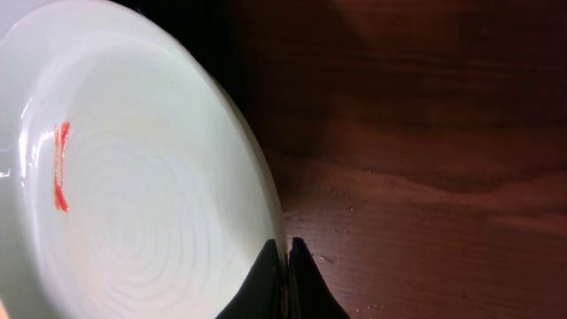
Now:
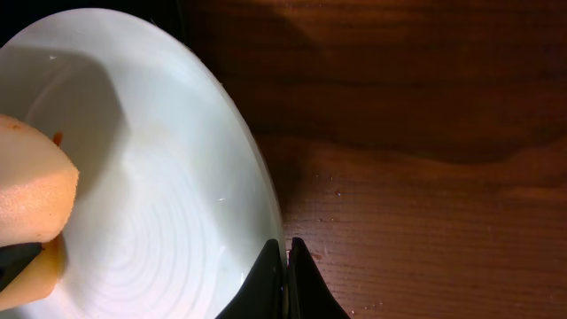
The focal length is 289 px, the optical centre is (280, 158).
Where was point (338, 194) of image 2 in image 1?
[351, 210]
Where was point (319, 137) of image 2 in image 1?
[338, 162]
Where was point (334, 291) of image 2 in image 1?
[342, 291]
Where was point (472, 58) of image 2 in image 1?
[469, 105]
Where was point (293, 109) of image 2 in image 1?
[318, 137]
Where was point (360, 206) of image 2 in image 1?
[368, 221]
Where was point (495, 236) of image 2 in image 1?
[483, 255]
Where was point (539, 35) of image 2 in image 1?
[526, 90]
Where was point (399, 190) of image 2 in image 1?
[402, 210]
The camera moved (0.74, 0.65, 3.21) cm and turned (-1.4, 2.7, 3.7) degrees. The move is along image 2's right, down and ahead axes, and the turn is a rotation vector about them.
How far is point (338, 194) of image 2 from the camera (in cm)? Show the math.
Same point in image 1: (351, 210)
Lens distortion: small
Corrected for the turn = (351, 210) rotated by (1.4, -2.7, -3.7) degrees = (339, 198)
Shift in y = 198 - 194 = 4 px, too small to triangulate
Estimated depth ≈ 14.8 cm
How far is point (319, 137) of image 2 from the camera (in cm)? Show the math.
Same point in image 1: (338, 162)
Lens distortion: small
Corrected for the turn = (338, 162) rotated by (1.4, -2.7, -3.7) degrees = (324, 152)
Shift in y = 152 - 137 = 15 px
Pixels from centre = 152 - 158 = -6 px
Depth = (focal length · move down - pixels from centre · move ahead) / shift = (289 · 0.65 - (-6) · 3.21) / 15 = (187.85 - (-19.26)) / 15 = 207.11 / 15 = 13.8 cm
